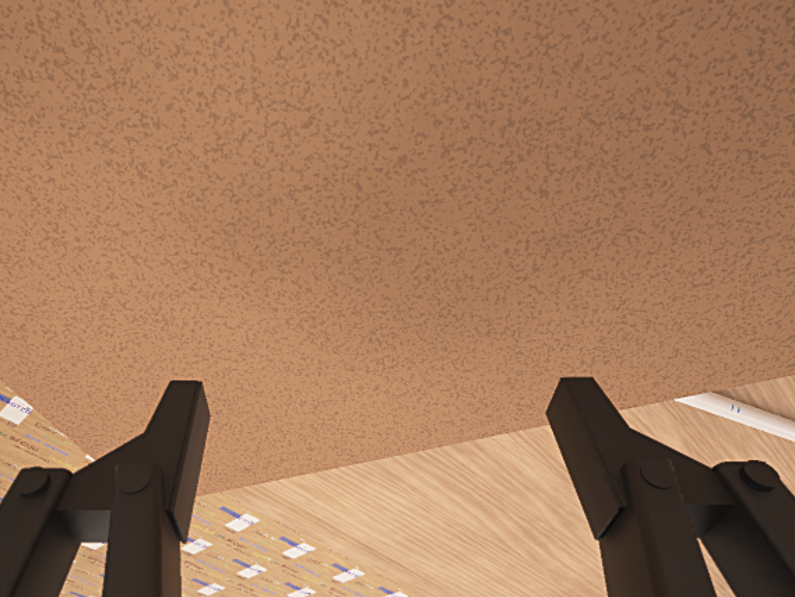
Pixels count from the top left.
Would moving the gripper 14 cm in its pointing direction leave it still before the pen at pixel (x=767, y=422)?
No.
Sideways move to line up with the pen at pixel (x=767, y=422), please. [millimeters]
Right by 167 mm.
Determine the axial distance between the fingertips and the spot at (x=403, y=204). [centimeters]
4.0 cm.
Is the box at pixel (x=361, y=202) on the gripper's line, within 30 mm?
Yes.
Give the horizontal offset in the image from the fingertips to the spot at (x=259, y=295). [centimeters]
Left by 2.7 cm.
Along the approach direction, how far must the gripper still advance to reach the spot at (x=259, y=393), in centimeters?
4.1 cm.
